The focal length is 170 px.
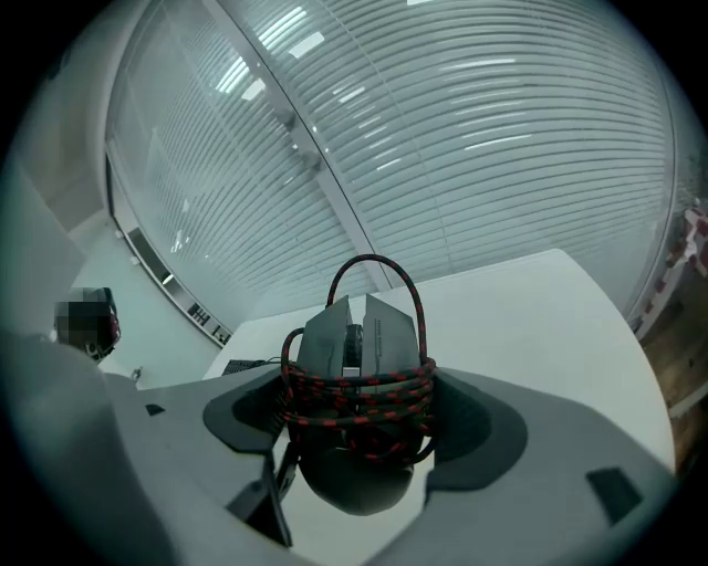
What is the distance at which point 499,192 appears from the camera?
0.267 meters

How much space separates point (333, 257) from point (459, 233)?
330mm

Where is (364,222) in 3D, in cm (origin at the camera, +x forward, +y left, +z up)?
(37.6, -2.3, 14.0)

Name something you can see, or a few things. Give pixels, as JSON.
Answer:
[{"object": "mouse", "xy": [360, 331]}]

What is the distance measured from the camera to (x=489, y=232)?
1.062 ft

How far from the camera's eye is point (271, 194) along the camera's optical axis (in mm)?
381

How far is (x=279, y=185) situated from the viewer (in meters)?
0.363

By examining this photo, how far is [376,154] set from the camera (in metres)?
0.287

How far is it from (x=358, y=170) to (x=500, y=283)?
14.89 inches

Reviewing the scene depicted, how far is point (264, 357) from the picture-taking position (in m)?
0.473

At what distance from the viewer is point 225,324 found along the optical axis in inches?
39.25

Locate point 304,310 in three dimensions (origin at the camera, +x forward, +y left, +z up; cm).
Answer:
(57.7, 17.8, -9.8)

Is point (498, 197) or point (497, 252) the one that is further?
point (497, 252)

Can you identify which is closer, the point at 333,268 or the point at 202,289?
the point at 333,268

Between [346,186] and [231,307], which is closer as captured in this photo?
[346,186]

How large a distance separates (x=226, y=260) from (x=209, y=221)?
16.7 centimetres

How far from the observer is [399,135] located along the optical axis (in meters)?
0.255

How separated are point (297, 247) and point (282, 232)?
0.059m
